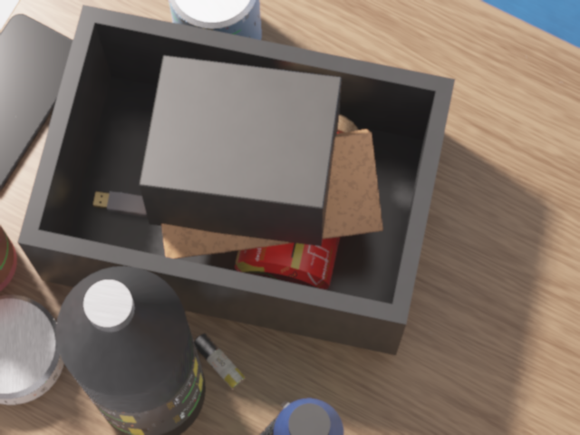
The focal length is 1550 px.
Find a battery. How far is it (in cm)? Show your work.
Position in the image: (218, 361)
Endpoints: (197, 337), (239, 384)
Apparent size = sqrt((239 - 197)^2 + (384 - 337)^2) = 63 px
Physical size ≈ 5.2 cm
Depth = focal length * physical size / apparent size = 1550 * 5.2 / 63 = 127.9 cm
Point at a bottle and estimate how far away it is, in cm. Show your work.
Position in the image: (132, 352)
Endpoints: (72, 373), (191, 336)
Apparent size = sqrt((191 - 72)^2 + (373 - 336)^2) = 125 px
Physical size ≈ 8.5 cm
Depth = focal length * physical size / apparent size = 1550 * 8.5 / 125 = 105.4 cm
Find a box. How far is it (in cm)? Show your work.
Position in the image: (241, 150)
Endpoints: (148, 138), (332, 162)
Apparent size = sqrt((332 - 148)^2 + (162 - 138)^2) = 186 px
Physical size ≈ 13.8 cm
Depth = focal length * physical size / apparent size = 1550 * 13.8 / 186 = 115.0 cm
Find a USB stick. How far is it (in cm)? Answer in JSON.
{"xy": [120, 203], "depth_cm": 129.7}
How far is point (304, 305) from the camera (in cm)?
117.2
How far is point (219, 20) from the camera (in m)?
1.237
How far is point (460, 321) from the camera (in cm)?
128.1
